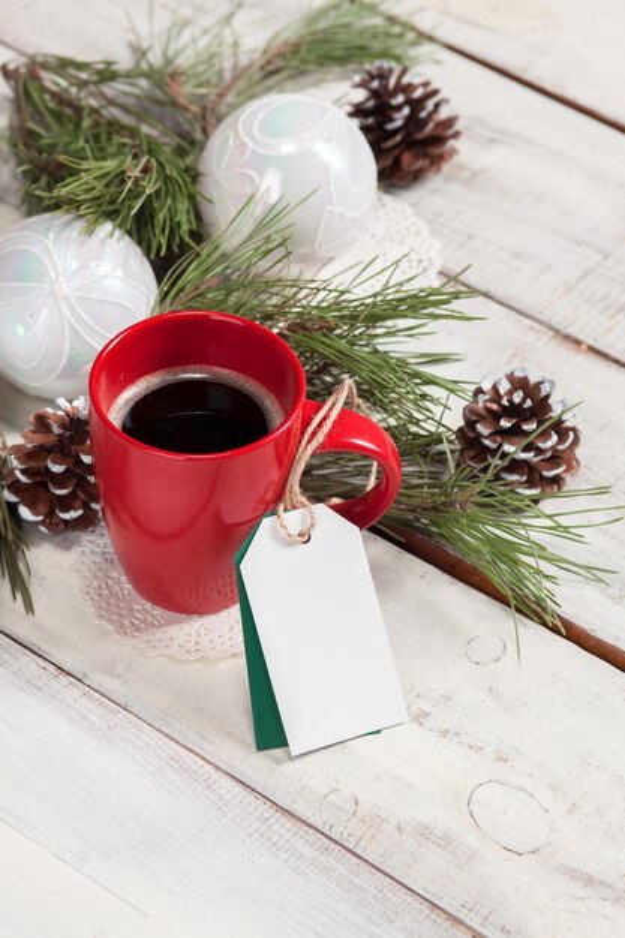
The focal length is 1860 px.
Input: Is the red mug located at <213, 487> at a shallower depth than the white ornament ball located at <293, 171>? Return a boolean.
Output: True
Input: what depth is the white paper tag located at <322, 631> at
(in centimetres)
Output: 69.6
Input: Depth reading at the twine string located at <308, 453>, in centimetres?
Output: 67.5
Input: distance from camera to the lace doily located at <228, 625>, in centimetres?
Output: 73.7
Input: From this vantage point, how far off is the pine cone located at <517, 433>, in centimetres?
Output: 76.1
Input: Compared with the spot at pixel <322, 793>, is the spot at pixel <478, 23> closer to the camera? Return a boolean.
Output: False
